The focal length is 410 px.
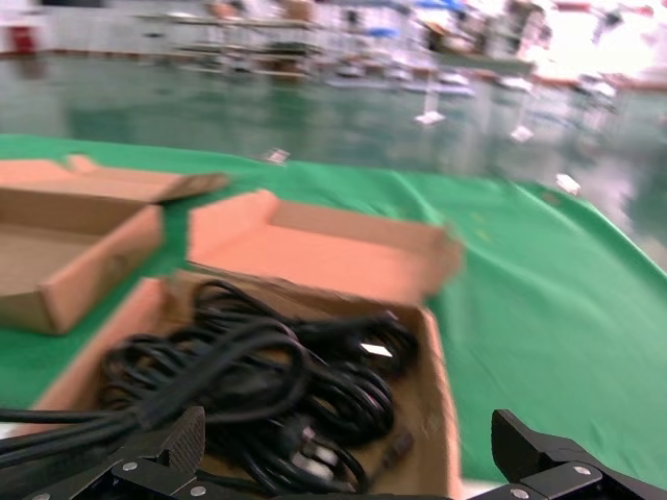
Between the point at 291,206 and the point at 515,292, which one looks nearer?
the point at 515,292

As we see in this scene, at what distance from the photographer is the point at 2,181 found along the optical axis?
53.5cm

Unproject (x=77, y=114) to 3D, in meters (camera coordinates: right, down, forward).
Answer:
(-2.328, -1.246, 3.644)

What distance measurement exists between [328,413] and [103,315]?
24.9 cm

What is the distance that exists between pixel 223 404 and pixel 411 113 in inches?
155.85

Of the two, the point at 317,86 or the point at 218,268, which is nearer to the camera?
the point at 218,268

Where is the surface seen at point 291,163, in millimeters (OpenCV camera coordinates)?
(-82, -164, 753)

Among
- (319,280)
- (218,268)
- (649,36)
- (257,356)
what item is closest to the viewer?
(257,356)

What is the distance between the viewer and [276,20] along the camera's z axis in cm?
468.7

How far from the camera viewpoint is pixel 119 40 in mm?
5230

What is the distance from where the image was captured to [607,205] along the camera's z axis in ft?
7.61

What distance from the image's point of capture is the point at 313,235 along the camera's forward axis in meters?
0.53

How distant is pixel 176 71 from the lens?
522.7cm

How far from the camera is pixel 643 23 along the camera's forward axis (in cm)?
369.0

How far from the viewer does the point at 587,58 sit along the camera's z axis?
393.7 cm

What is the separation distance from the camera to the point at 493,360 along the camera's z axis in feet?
1.16

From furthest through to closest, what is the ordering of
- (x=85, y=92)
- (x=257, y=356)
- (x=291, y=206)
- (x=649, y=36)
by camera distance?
(x=85, y=92), (x=649, y=36), (x=291, y=206), (x=257, y=356)

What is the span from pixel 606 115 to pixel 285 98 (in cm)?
319.9

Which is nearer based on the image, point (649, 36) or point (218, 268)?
point (218, 268)

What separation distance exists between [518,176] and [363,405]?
271.5cm

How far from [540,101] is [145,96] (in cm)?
409.2

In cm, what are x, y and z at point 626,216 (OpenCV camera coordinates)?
(159.7, -19.7, 221.5)

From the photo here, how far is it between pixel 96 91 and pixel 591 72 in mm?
5058
